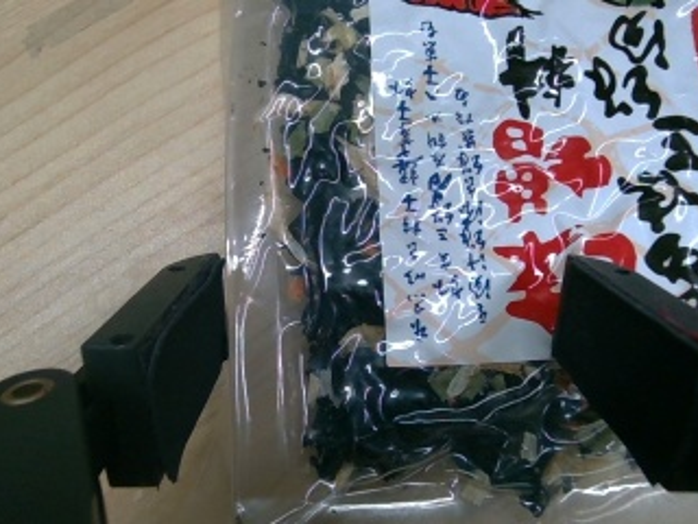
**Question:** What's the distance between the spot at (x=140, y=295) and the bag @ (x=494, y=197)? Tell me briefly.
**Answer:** About 0.067 meters apart.

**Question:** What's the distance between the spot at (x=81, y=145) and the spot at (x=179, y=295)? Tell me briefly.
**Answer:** About 0.073 meters apart.

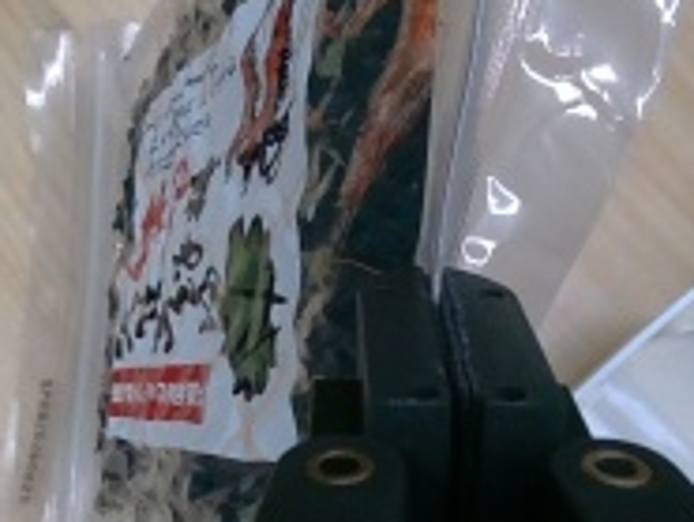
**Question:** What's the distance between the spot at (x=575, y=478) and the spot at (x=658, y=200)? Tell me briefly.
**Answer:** About 0.306 meters apart.

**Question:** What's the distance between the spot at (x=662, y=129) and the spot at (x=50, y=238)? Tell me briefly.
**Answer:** About 0.260 meters apart.

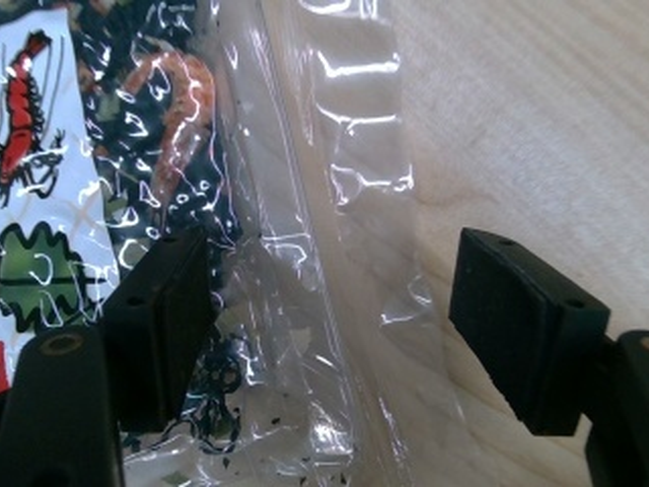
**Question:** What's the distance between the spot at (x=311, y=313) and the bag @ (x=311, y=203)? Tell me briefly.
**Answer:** About 0.029 meters apart.

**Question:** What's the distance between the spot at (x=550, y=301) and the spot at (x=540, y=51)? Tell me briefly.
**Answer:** About 0.076 meters apart.

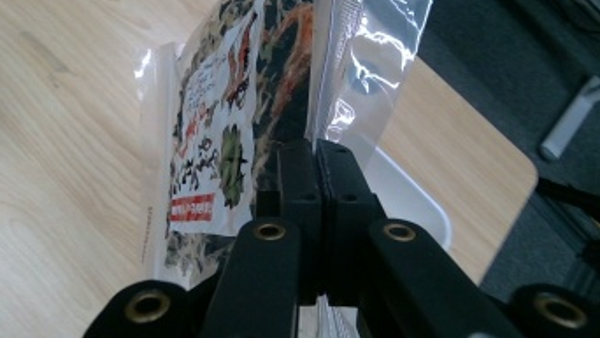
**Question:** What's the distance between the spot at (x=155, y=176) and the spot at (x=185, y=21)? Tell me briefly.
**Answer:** About 0.182 meters apart.

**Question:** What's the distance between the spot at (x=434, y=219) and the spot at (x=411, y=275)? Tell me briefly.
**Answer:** About 0.284 meters apart.

